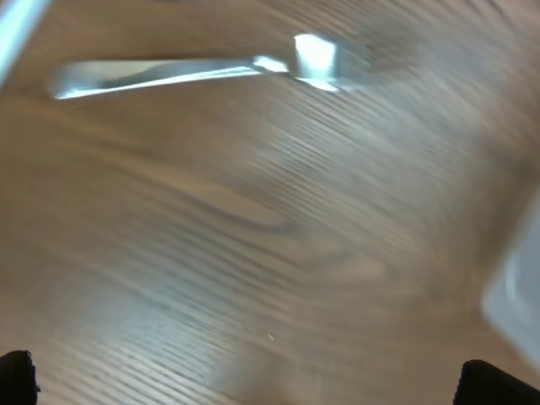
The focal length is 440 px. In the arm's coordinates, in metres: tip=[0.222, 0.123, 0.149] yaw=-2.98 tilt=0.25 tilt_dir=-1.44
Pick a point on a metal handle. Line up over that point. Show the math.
Metal handle: at (82, 79)
Where the gripper would land: (244, 222)
Offset right in the image ≈ -0.088 m
Offset up in the image ≈ 0.079 m
Image right, in the arm's axes = (cos(yaw), sin(yaw)) = (cos(-2.98), sin(-2.98)) = (-0.987, -0.161)
Image up, in the arm's axes = (-sin(yaw), cos(yaw)) = (0.161, -0.987)
Move = offset right × image right + offset up × image up = -0.088 × (-0.987, -0.161) + 0.079 × (0.161, -0.987) = (0.100, -0.064) m
Target = tip + move = (0.222, 0.123) + (0.100, -0.064) = (0.322, 0.059) m
Length of the move = √(0.100² + (-0.064)²) = 0.119 m
Lined up before the move (within 0.02 m)? 0.119 ≥ 0.02, so no
